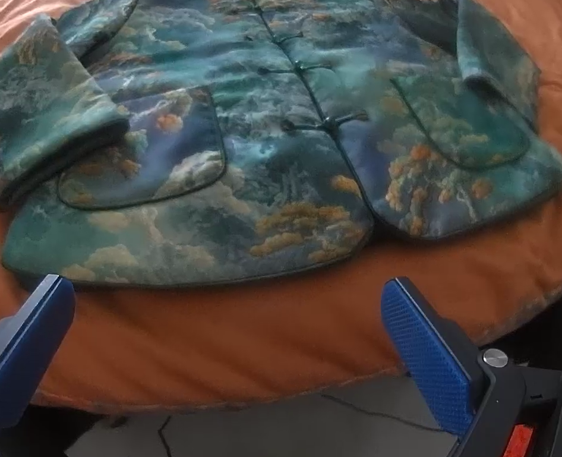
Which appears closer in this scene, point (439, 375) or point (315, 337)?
point (439, 375)

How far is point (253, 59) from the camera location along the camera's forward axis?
368mm

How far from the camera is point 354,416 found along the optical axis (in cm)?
69.6

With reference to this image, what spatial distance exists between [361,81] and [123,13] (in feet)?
1.12

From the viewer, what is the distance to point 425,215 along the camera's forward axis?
10.61 inches

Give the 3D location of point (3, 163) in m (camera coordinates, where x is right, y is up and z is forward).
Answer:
(-0.229, 0.048, 0.239)

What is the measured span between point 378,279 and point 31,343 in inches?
8.91

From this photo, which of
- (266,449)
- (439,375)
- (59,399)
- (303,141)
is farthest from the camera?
(266,449)

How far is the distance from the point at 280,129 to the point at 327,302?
0.490ft

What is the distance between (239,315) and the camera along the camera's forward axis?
0.771 feet

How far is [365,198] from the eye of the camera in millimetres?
276

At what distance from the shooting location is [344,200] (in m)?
0.27

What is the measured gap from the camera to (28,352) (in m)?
0.07

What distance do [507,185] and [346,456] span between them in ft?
2.05

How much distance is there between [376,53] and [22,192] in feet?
1.31

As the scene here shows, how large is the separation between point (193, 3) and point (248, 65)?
0.698 ft

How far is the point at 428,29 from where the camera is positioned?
0.48 m

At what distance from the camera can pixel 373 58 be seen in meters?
0.38

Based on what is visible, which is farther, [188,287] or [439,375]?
[188,287]

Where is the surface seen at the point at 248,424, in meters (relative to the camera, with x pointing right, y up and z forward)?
(-0.051, -0.401, 0.673)

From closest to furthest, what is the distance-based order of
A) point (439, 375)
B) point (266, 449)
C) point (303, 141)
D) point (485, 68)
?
point (439, 375) → point (303, 141) → point (485, 68) → point (266, 449)

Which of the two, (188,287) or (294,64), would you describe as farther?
(294,64)

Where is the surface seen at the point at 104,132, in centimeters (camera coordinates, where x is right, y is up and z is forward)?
(-14.1, 7.5, 26.3)
